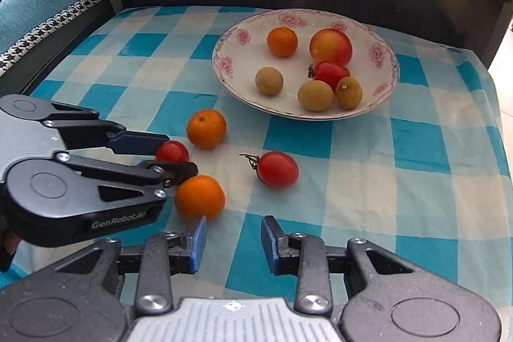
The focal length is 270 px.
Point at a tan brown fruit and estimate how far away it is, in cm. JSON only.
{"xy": [315, 95], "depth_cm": 20.3}
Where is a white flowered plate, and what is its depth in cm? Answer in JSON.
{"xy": [241, 52], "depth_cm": 26.6}
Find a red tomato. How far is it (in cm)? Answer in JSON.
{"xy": [172, 150], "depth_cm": 19.8}
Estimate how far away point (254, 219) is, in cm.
18.3
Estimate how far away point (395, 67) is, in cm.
20.2
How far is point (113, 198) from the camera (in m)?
0.13
